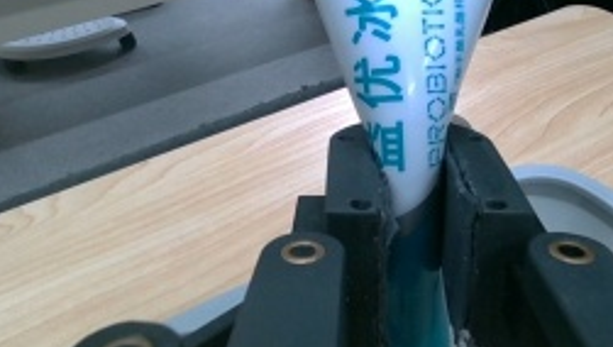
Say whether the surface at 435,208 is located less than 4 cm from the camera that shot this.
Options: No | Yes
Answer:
No
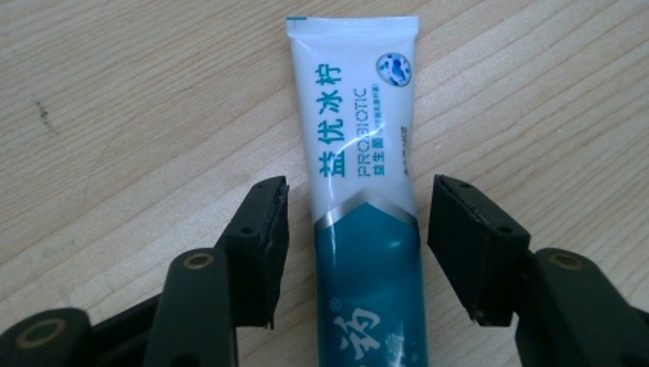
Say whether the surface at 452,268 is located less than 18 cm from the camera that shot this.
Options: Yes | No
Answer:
Yes
